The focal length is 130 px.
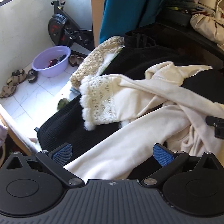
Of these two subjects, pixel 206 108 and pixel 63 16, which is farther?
pixel 63 16

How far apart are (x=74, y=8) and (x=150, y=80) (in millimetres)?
1483

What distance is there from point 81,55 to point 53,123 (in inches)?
45.83

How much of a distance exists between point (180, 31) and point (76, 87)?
49.1 cm

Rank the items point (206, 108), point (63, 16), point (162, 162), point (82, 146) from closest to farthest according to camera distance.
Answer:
point (162, 162) < point (206, 108) < point (82, 146) < point (63, 16)

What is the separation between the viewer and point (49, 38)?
1389 millimetres

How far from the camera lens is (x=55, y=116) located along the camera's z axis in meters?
0.355

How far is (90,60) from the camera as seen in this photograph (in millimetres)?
424

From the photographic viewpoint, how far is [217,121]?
0.537 ft

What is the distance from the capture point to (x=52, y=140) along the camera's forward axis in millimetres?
317

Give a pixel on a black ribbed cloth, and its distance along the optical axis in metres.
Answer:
(80, 137), 0.295 metres

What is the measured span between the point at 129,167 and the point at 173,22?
25.55 inches

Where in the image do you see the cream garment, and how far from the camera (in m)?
[128, 151], 0.228 m

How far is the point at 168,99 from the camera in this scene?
237mm

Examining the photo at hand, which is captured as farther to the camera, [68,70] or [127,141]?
[68,70]

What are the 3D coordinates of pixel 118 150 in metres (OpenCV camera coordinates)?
(0.013, 0.075, 0.238)

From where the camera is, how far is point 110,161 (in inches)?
9.34

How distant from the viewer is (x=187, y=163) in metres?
0.080

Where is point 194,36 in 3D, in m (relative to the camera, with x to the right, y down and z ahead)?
(0.353, -0.325, 0.397)
